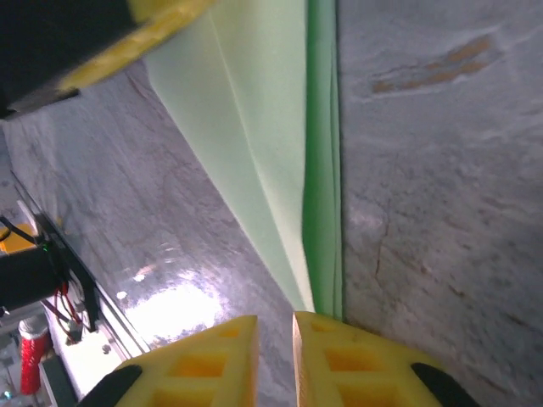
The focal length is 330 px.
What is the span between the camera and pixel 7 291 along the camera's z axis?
0.341 m

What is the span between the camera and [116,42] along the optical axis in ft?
0.233

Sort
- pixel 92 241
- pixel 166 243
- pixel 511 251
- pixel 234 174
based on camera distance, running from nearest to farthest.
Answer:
1. pixel 511 251
2. pixel 234 174
3. pixel 166 243
4. pixel 92 241

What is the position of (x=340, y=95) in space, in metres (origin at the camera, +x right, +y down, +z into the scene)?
(0.016, -0.026, 0.080)

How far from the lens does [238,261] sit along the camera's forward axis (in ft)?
0.422

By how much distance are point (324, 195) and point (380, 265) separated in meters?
0.023

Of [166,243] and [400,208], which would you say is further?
[166,243]

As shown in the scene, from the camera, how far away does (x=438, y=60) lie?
0.063 m

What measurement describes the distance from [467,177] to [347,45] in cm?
3.9

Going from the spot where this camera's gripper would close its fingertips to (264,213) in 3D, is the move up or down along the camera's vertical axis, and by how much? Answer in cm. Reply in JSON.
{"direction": "up", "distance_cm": 3.2}

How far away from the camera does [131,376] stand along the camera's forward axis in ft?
0.200

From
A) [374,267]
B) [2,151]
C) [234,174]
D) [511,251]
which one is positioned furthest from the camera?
[2,151]

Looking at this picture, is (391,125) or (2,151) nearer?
(391,125)

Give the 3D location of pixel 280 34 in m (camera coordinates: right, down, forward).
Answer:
(0.002, -0.044, 0.085)

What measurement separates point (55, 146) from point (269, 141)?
28.8 centimetres

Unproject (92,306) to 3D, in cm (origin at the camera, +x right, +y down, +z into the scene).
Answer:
(-18.4, 10.5, 33.5)

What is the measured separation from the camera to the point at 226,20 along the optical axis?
0.319ft

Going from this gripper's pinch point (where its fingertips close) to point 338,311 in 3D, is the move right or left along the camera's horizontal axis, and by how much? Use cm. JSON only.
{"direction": "right", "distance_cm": 1.8}

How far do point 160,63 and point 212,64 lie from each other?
0.037 meters

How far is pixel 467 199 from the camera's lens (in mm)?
65

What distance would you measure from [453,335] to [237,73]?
9.1 centimetres

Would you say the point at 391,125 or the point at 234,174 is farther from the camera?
the point at 234,174

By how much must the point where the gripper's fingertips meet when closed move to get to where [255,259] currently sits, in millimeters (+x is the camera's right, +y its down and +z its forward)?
(-7, -15, 27)

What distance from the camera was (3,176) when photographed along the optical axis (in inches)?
23.02

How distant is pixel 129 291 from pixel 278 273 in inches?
6.86

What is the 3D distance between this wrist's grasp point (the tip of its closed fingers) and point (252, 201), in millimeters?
42

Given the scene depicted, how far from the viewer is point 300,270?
0.334 feet
